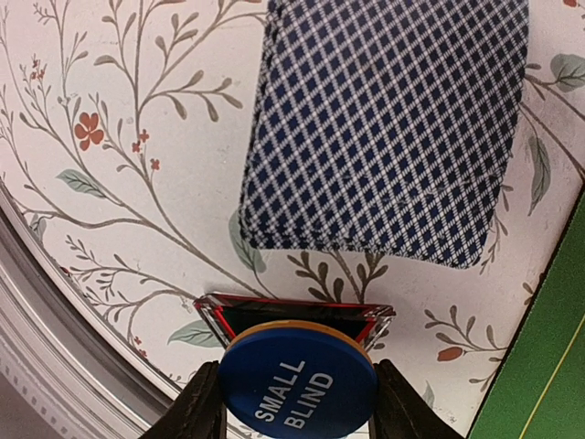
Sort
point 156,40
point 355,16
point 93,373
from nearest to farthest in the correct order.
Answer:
1. point 355,16
2. point 156,40
3. point 93,373

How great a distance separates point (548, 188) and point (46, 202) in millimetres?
205

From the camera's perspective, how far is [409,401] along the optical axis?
66 mm

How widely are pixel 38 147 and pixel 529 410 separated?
26.6 centimetres

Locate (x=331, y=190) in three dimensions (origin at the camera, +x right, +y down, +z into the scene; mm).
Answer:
(9, -6, 72)

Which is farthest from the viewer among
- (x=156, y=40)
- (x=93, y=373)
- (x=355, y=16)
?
(x=93, y=373)

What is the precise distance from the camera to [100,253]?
11.3 centimetres

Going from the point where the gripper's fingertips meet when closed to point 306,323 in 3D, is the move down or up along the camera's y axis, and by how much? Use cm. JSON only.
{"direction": "up", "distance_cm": 2.3}

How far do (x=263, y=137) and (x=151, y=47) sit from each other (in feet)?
0.219

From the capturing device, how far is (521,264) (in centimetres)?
9.2

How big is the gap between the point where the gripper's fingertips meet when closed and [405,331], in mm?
42

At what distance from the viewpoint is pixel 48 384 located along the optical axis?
146 mm

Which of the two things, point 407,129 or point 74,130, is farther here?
point 74,130

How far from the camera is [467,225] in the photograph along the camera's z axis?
0.070 meters

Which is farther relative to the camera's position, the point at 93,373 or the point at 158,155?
the point at 93,373

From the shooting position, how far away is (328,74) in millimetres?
63

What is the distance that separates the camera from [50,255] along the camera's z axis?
0.118 metres

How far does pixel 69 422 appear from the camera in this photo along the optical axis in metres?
0.154

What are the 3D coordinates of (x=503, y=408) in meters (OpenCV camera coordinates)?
(0.099, 0.090, 0.105)

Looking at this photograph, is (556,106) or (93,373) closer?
(556,106)

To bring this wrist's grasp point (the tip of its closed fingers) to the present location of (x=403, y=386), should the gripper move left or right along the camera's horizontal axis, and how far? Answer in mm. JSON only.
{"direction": "right", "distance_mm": 29}

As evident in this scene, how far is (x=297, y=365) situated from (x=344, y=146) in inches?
2.31

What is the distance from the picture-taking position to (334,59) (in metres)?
0.063

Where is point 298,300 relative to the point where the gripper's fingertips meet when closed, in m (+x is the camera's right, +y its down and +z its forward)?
(0.000, -0.024, 0.012)

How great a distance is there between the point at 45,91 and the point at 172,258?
9.6 cm

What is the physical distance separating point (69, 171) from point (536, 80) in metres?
0.181

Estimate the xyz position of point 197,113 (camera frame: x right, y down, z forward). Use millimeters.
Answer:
(-31, -34, 95)
